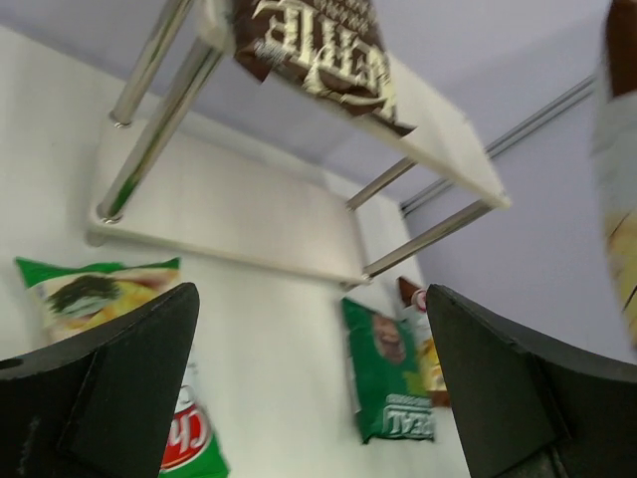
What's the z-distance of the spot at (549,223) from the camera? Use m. 0.882
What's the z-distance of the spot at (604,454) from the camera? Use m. 0.062
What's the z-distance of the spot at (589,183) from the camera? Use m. 0.836
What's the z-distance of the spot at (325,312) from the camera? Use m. 0.719
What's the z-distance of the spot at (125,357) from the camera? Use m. 0.091
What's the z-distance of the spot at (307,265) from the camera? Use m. 0.645
